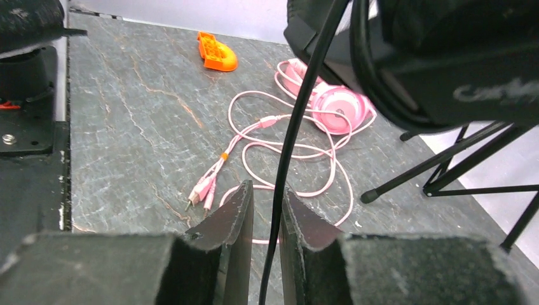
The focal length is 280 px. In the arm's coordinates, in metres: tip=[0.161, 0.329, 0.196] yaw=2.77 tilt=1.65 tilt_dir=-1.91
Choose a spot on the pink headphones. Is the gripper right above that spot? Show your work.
Pink headphones: at (332, 98)
Going straight down, the gripper lands at: (265, 184)
Offset right in the image: about 0.160 m
Offset up in the image: about 0.307 m
Image right, in the arm's axes = (cos(yaw), sin(yaw)) = (cos(2.77), sin(2.77)) = (-0.932, 0.363)
Image up, in the arm's axes = (-sin(yaw), cos(yaw)) = (-0.363, -0.932)
Move = offset right * image right + offset up * image up = 0.160 * (-0.932, 0.363) + 0.307 * (-0.363, -0.932) = (-0.261, -0.228) m
Goal = tip + move = (0.161, 0.329) + (-0.261, -0.228) = (-0.100, 0.101) m
Distance to move = sqrt((-0.261)^2 + (-0.228)^2) = 0.347 m
Lined up (within 0.02 m)? 0.347 >= 0.02, so no
